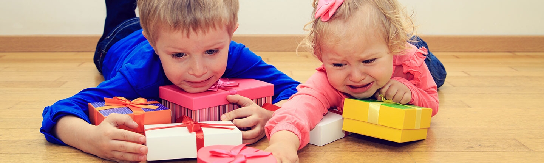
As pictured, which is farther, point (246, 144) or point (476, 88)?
point (476, 88)

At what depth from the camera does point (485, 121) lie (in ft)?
3.51

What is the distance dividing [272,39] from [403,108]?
4.63 feet

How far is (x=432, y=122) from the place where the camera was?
42.0 inches

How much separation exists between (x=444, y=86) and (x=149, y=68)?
38.0 inches

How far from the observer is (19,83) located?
148 centimetres

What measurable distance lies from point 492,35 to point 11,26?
7.61 feet

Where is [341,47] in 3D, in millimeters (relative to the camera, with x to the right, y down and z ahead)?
(132, -65, 874)

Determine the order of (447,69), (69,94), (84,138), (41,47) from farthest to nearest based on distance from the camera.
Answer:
1. (41,47)
2. (447,69)
3. (69,94)
4. (84,138)

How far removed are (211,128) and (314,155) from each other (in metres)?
0.20

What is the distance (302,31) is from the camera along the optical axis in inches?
88.9

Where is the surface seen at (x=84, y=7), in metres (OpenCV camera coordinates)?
(-0.87, -0.34, 2.12)

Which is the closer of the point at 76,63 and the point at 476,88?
the point at 476,88

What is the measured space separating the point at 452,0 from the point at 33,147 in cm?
195

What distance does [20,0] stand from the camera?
6.83 ft

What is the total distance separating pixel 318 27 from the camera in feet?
2.99

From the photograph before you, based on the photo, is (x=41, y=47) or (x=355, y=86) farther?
(x=41, y=47)

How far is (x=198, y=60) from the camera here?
907 millimetres

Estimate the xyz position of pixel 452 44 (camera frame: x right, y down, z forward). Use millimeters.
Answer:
(896, -183, 2277)

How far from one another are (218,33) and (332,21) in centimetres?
23

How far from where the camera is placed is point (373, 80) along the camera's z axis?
918 millimetres

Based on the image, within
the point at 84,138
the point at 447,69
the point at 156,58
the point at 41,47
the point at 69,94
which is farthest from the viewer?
the point at 41,47

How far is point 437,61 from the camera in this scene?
56.6 inches
